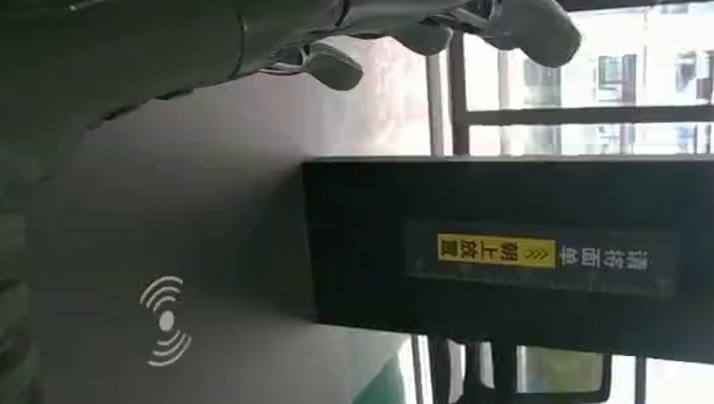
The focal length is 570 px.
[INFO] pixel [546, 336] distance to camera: 43 cm
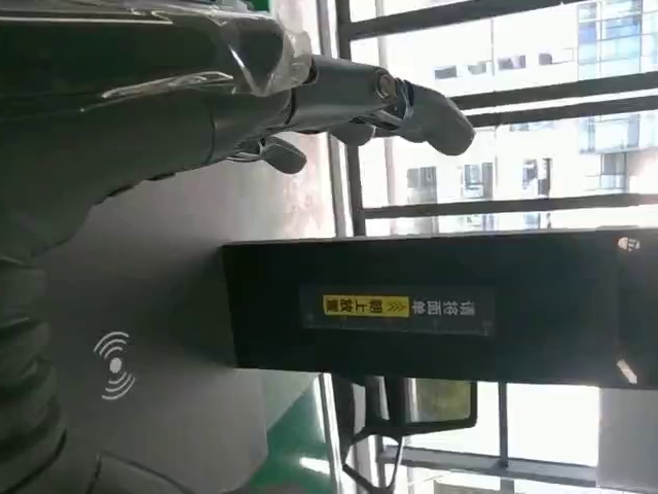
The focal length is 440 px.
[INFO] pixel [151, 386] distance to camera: 41 cm
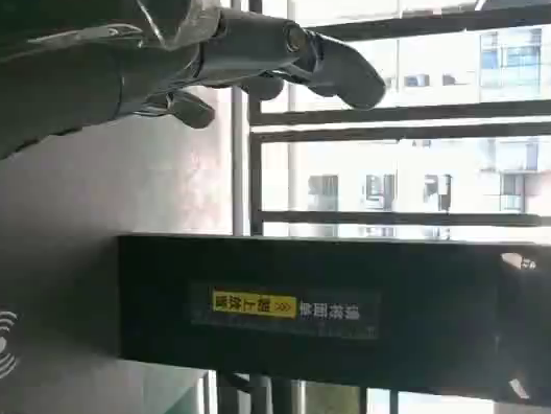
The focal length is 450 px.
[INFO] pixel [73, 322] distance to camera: 46 cm
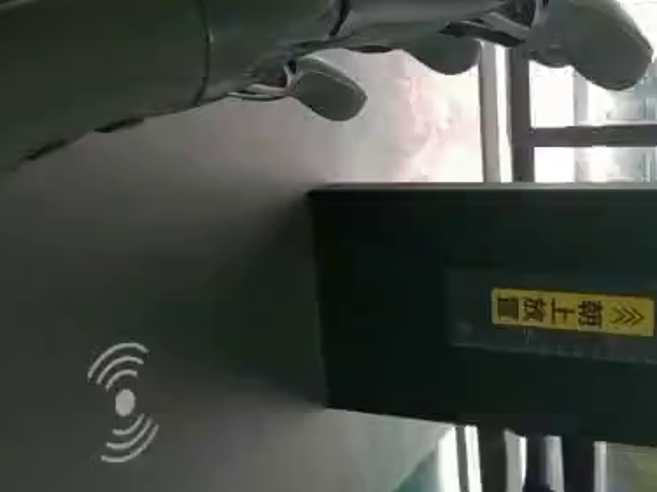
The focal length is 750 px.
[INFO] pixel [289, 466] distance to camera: 48 cm
